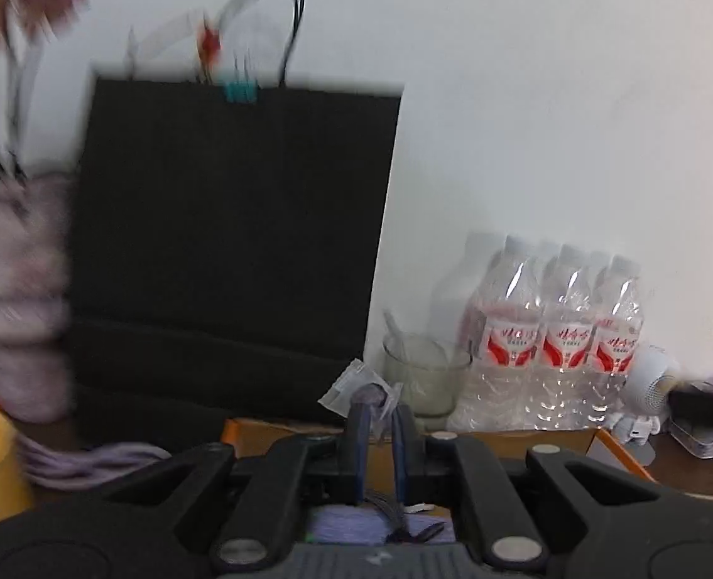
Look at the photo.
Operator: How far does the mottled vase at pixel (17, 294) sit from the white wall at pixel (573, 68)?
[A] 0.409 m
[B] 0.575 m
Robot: [B] 0.575 m
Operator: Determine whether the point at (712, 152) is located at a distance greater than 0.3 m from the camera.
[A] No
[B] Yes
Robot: [B] Yes
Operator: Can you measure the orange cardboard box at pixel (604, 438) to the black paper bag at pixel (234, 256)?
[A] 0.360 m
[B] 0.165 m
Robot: [A] 0.360 m
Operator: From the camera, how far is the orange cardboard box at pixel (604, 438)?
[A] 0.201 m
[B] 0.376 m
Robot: [B] 0.376 m
